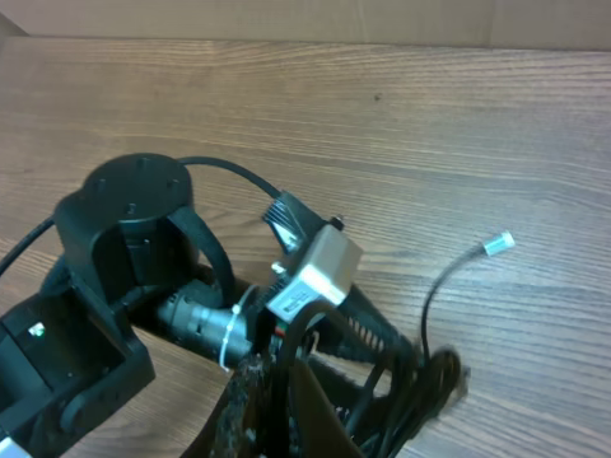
- the spot at [512, 68] observed depth: 47.2 centimetres.
- range offset the spot at [113, 107] behind the spot at [83, 327]: 40.8 centimetres.
- farther target (the spot at [285, 299], the spot at [271, 242]): The spot at [271, 242].
- the spot at [177, 121] behind the spot at [486, 379] (depth): 19.3 centimetres.
